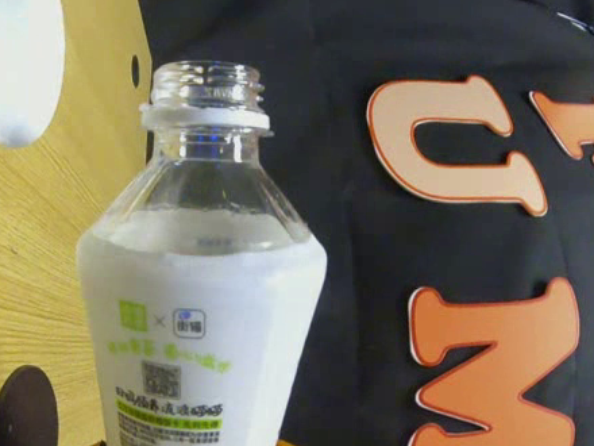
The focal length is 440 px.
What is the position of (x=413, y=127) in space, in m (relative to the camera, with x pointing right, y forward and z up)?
(0.186, 0.637, 0.165)

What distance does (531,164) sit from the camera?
644mm

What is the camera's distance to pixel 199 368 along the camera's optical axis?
81 mm

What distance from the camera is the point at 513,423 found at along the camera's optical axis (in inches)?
18.94

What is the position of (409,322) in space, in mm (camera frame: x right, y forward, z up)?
(150, 528, -138)

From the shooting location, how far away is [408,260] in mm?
559

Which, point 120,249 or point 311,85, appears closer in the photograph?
point 120,249

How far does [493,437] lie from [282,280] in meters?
0.568

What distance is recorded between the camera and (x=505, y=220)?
59.6 cm

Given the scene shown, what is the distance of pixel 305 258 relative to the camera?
0.295ft

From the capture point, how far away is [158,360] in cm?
8.0

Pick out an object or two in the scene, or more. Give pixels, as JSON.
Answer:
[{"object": "tipped water bottle", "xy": [200, 327]}]

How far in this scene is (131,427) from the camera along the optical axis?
0.282ft

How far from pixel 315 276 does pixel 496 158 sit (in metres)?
0.644

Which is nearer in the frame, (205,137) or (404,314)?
(205,137)

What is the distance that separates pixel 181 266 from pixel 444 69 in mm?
733

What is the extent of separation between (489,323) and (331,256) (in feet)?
0.805

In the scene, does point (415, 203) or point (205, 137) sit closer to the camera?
point (205, 137)
